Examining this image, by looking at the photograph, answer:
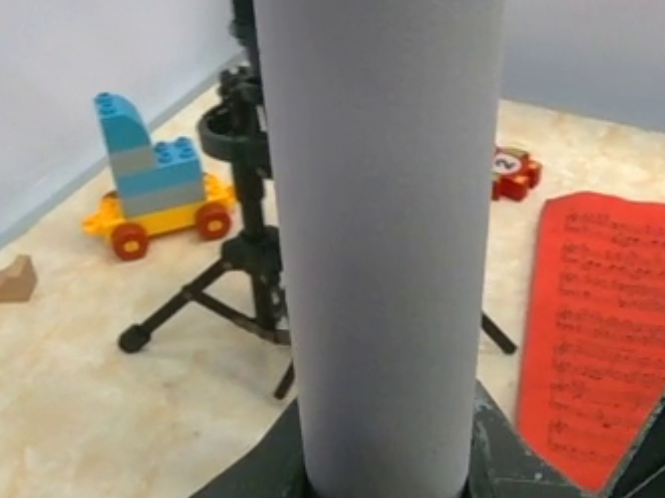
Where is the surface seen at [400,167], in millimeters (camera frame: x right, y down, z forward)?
(6, -6, 69)

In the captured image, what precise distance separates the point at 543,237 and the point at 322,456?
589mm

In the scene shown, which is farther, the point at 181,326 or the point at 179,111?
the point at 179,111

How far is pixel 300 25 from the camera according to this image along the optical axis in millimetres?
64

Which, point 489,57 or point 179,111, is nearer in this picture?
point 489,57

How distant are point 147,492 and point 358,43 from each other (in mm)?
477

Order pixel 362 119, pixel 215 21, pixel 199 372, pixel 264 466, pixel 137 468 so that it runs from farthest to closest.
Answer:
pixel 215 21, pixel 199 372, pixel 137 468, pixel 264 466, pixel 362 119

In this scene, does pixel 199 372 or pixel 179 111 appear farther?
pixel 179 111

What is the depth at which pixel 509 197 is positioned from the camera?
0.707 metres

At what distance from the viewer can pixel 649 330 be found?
22.71 inches

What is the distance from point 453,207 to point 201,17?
87.5 centimetres

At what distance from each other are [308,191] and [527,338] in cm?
52.5

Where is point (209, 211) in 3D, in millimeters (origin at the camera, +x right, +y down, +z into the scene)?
(-93, -28, 679)

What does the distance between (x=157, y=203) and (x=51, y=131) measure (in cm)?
15.5

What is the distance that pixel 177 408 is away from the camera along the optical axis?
0.551 metres

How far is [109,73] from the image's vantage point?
2.640 feet

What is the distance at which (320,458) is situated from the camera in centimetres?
9.2

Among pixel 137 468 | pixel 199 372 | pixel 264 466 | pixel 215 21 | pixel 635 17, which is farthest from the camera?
pixel 215 21

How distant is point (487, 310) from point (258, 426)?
182 mm

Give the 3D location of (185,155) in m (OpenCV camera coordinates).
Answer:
(-0.108, -0.069, 0.659)

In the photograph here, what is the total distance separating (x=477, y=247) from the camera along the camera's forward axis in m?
0.079

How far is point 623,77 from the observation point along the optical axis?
0.837 meters

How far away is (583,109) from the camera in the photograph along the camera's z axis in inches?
34.48
